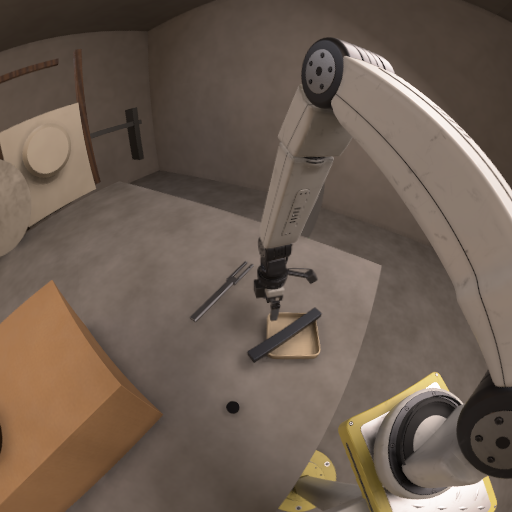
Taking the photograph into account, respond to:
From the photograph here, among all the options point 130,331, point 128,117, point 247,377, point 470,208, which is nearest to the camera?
point 470,208

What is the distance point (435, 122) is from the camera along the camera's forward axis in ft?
0.266

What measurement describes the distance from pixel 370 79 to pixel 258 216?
2.508m

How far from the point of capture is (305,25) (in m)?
1.533

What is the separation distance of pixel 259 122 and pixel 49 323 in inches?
117.60

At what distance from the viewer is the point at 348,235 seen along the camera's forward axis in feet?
7.615

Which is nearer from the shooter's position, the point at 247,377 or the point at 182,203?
the point at 247,377

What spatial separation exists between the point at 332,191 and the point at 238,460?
2.769 m

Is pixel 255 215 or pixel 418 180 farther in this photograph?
pixel 255 215

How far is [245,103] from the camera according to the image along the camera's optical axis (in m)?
2.520

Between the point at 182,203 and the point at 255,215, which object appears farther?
the point at 255,215

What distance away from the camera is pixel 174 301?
639 millimetres

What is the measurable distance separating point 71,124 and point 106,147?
2.562 meters

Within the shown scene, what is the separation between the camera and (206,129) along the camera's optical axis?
120.87 inches

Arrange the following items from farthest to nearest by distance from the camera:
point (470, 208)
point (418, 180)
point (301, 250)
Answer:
1. point (301, 250)
2. point (418, 180)
3. point (470, 208)

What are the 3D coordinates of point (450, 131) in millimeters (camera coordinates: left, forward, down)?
(-110, 80, -70)

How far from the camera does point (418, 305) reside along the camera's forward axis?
1.534m

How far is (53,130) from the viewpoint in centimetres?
84.6

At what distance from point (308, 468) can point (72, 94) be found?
477.3 cm

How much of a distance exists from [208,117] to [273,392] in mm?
3531

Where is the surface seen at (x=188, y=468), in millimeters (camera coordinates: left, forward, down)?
(133, 291, 418)

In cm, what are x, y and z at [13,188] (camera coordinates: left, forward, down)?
(144.4, 74.2, -40.2)

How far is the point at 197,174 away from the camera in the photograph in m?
3.698
